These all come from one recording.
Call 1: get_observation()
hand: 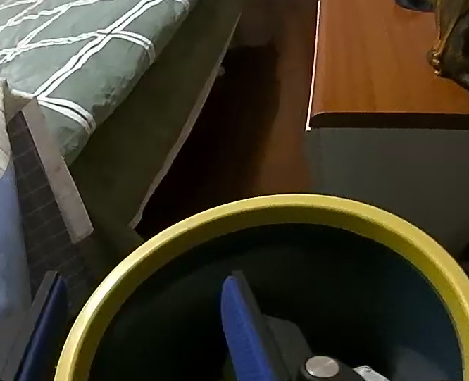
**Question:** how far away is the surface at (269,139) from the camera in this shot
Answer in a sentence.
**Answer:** I'd say 163.4 cm.

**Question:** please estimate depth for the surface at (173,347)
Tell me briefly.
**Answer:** 29.8 cm, roughly.

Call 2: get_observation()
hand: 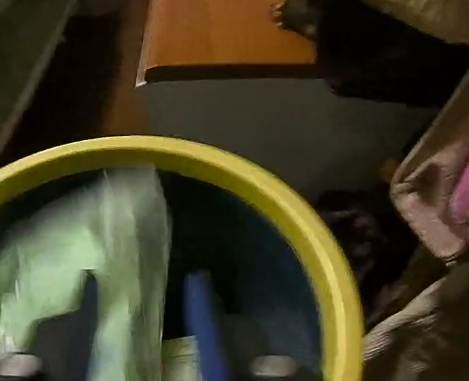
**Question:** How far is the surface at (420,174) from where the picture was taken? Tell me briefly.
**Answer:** Estimated at 27.2 cm.

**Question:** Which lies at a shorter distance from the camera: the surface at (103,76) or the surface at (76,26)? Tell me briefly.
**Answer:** Should be the surface at (103,76).

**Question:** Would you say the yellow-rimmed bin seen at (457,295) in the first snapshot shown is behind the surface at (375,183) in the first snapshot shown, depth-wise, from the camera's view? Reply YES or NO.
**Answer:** NO.

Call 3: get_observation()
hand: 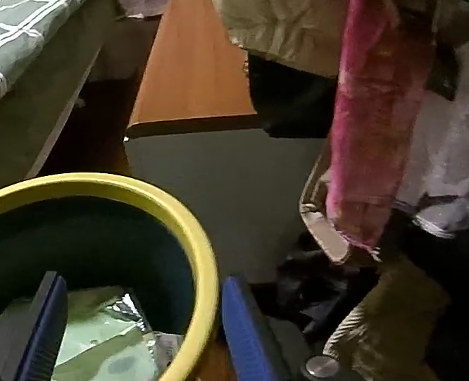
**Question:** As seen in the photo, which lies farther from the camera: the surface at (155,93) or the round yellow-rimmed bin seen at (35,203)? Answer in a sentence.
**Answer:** It's the surface at (155,93).

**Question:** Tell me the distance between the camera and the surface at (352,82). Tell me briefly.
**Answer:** 20.6 cm from the camera.

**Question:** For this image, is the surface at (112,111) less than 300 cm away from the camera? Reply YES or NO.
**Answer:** YES.

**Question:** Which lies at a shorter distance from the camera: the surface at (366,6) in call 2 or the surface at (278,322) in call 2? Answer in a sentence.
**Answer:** The surface at (278,322) in call 2 is nearer the lens.

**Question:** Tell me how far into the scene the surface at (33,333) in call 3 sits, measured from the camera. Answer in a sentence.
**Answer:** Its depth is about 8.4 cm.

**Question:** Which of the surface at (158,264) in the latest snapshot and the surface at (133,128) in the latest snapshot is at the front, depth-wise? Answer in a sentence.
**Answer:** The nearer one is the surface at (158,264) in the latest snapshot.

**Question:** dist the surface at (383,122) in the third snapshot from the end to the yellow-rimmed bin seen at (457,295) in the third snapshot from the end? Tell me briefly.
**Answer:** 37.4 cm

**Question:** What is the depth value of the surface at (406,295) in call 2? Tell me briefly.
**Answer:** Around 51.6 cm.

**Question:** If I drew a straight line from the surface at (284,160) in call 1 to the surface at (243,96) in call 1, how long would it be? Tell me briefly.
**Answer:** Close to 47.8 cm.

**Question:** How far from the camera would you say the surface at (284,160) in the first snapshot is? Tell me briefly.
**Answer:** Maybe 153.8 cm.

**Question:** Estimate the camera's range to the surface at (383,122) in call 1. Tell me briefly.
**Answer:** Close to 54.8 cm.

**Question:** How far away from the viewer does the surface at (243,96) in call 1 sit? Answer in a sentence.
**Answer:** The depth is 188.1 cm.

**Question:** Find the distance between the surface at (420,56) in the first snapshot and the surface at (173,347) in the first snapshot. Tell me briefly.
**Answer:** Close to 57.5 cm.

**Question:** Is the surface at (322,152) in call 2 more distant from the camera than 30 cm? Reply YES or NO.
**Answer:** YES.

